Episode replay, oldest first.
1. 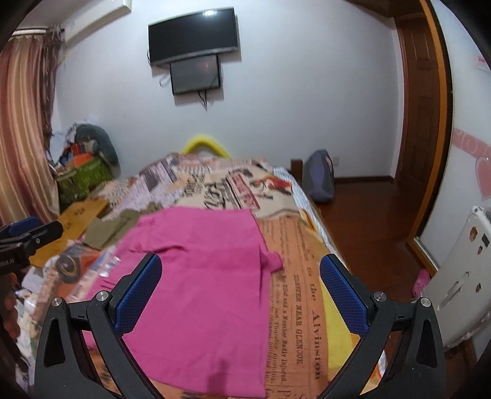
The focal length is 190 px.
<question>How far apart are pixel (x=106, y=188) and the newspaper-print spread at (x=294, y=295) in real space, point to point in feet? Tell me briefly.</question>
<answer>Roughly 4.1 ft in a straight line.</answer>
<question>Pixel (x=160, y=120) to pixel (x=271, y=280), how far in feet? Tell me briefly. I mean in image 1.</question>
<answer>That's roughly 5.3 ft.</answer>
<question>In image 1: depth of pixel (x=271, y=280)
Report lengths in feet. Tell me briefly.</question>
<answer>The depth is 1.1 ft.</answer>
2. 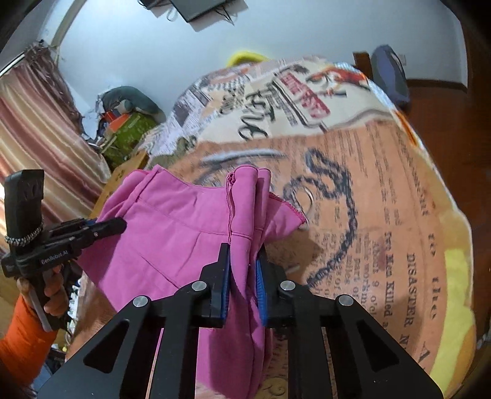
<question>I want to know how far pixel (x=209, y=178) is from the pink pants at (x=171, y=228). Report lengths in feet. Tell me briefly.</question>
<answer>Just about 0.4 ft.</answer>
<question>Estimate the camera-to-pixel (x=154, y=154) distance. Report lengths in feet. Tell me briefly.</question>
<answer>Approximately 2.0 ft.</answer>
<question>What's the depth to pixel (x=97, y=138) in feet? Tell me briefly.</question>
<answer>Roughly 4.6 ft from the viewpoint.</answer>
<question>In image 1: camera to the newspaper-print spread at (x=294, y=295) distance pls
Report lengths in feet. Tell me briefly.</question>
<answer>Close to 1.0 ft.</answer>
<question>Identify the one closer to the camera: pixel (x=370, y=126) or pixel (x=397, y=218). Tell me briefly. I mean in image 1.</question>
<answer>Going with pixel (x=397, y=218).</answer>
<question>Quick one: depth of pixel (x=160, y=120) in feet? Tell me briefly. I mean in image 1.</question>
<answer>About 4.8 ft from the camera.</answer>
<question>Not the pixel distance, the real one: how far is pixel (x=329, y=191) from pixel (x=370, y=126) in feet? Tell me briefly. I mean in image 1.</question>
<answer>Estimated: 3.0 ft.</answer>
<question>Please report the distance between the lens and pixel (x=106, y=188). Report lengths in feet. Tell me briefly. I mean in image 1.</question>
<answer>3.4 ft or so.</answer>
